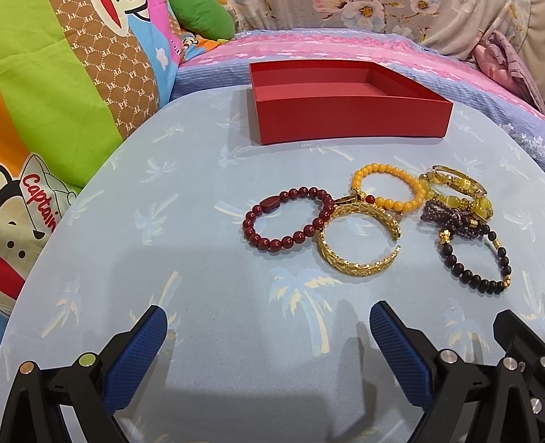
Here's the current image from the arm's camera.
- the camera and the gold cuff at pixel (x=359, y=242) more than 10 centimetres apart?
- yes
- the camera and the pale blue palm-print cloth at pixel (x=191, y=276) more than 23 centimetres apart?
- no
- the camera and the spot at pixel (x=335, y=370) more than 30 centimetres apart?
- no
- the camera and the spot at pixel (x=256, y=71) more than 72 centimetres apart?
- no
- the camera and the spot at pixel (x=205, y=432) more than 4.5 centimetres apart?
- yes
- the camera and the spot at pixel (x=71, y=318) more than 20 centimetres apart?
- no
